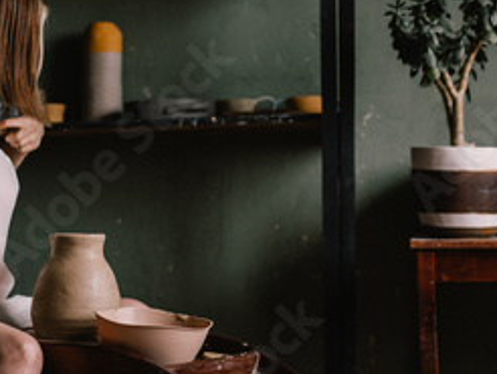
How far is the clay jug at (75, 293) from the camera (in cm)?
175.0
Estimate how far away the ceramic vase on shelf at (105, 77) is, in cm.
276.4
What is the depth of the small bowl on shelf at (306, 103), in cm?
255.9
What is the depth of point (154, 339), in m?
1.632
